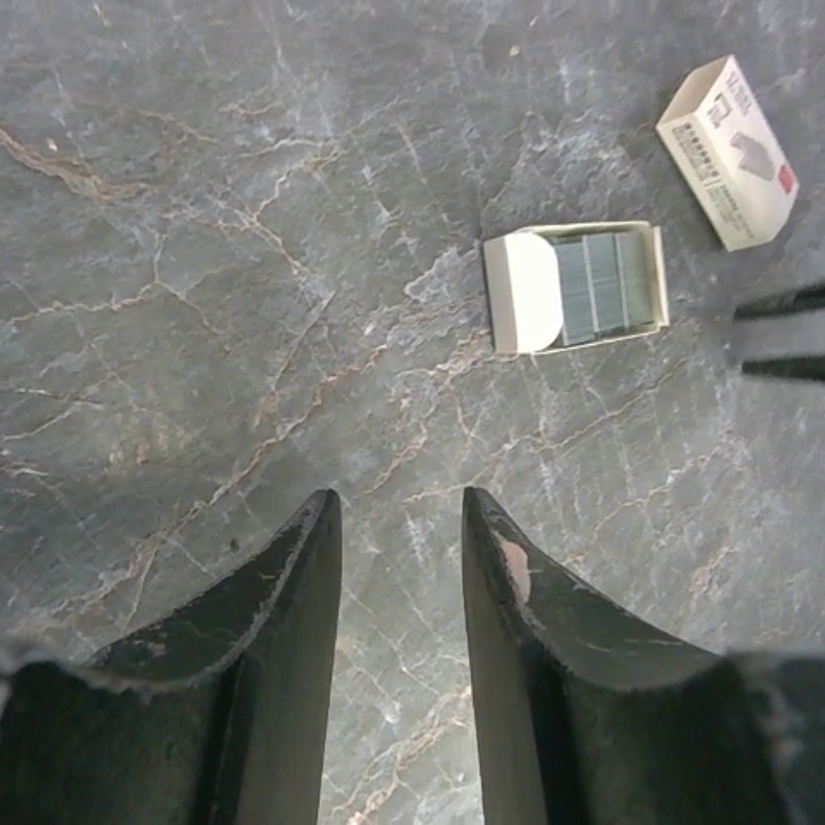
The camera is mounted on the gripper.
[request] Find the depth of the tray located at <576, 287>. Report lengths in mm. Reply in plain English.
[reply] The picture puts the tray located at <576, 287> at a depth of 197 millimetres.
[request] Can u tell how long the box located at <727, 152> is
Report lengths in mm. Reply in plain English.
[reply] The overall length of the box located at <727, 152> works out to 60 millimetres.
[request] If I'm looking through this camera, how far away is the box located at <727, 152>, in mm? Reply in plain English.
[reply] The distance between the lens and the box located at <727, 152> is 233 millimetres.
